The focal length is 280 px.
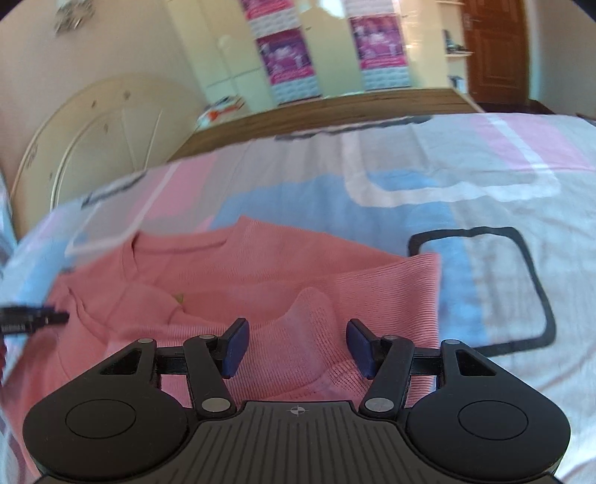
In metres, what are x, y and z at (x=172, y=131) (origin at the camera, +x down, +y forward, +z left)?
(-0.916, 1.747, 0.926)

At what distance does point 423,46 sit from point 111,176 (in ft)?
7.91

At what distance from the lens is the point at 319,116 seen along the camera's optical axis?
147.9 centimetres

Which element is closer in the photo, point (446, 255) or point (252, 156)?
point (446, 255)

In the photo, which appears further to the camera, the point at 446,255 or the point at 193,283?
the point at 193,283

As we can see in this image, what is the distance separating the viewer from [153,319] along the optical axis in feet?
0.72

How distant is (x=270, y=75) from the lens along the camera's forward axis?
1.99 m

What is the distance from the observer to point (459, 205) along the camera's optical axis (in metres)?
0.22

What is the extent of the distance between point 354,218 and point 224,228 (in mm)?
141

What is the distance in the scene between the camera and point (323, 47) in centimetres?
175.7

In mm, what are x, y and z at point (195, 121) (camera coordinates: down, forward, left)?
(-1129, 2016, 861)

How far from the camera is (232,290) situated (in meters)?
0.23

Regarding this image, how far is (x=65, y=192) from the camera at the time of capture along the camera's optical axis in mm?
959

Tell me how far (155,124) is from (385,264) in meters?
1.94

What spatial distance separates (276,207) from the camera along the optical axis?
297mm

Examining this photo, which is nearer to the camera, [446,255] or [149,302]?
[446,255]

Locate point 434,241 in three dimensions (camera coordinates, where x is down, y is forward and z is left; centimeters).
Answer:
(-1.3, 20.7, -10.9)

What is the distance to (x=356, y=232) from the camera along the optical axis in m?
0.24

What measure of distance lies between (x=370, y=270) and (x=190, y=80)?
2.53 m

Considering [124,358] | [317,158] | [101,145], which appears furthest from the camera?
[101,145]

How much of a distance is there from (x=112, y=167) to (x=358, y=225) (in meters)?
1.55

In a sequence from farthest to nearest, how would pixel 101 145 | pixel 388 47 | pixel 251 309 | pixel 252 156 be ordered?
pixel 388 47 → pixel 101 145 → pixel 252 156 → pixel 251 309

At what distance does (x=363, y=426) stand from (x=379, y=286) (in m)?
0.15
